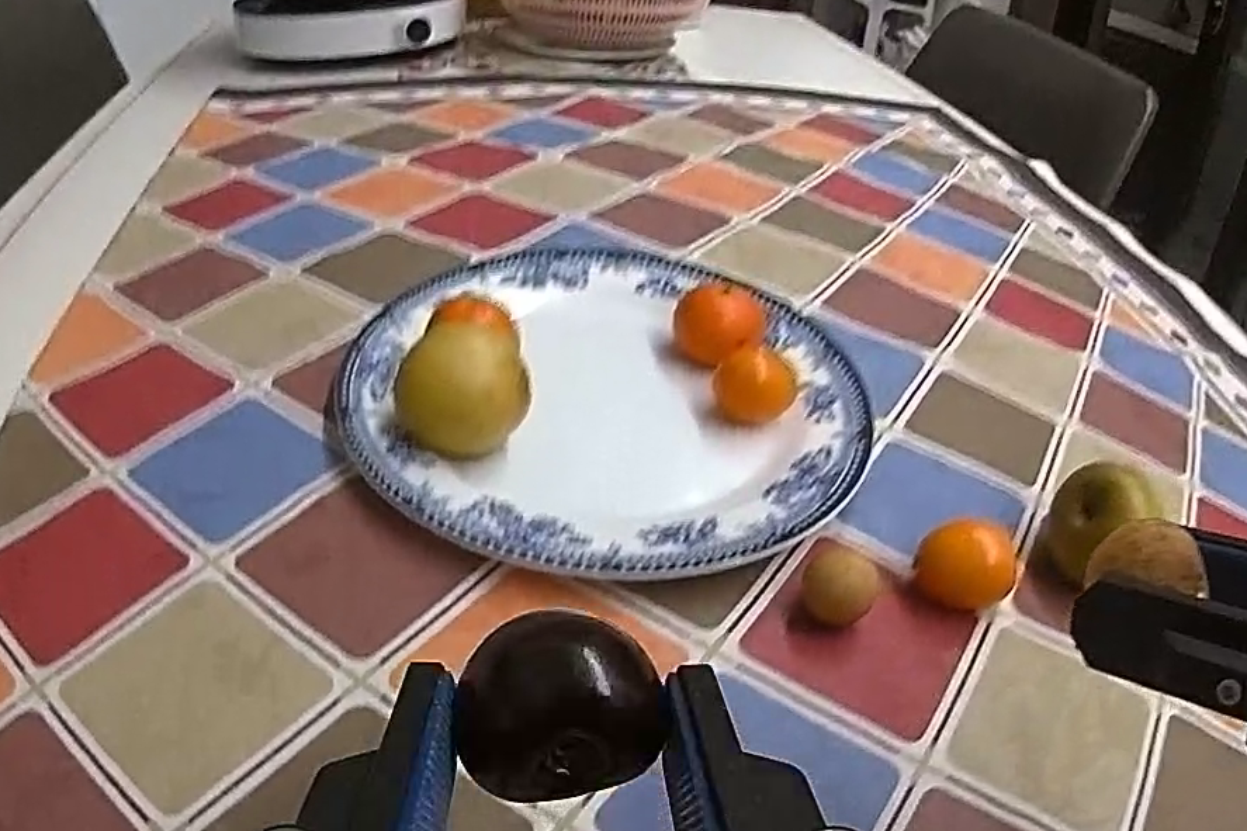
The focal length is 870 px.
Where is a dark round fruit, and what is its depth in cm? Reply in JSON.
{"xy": [558, 705], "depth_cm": 10.3}
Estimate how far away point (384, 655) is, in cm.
25.9
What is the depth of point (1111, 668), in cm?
13.8
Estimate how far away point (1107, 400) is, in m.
0.40
